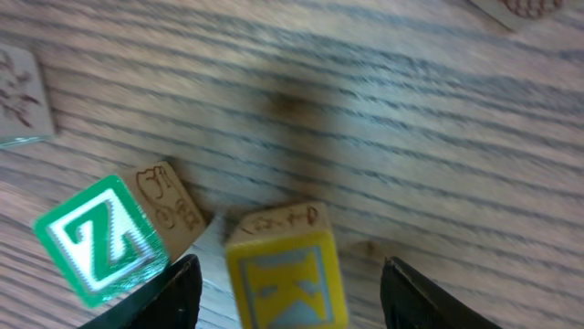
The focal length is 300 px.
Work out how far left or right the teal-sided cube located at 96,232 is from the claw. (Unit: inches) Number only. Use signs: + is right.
-2.1

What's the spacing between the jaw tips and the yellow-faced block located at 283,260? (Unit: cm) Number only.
1.9

